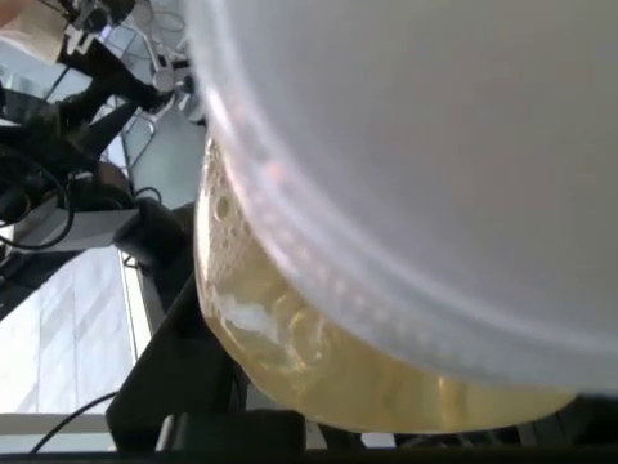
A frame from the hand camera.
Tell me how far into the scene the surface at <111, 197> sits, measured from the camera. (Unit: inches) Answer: About 22.2 in
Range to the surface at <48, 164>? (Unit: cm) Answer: About 51.3 cm
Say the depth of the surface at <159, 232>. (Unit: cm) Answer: About 63.9 cm
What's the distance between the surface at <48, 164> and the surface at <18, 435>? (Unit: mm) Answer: About 1592 mm
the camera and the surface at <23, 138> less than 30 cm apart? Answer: Nope
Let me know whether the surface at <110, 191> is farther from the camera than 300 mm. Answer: Yep
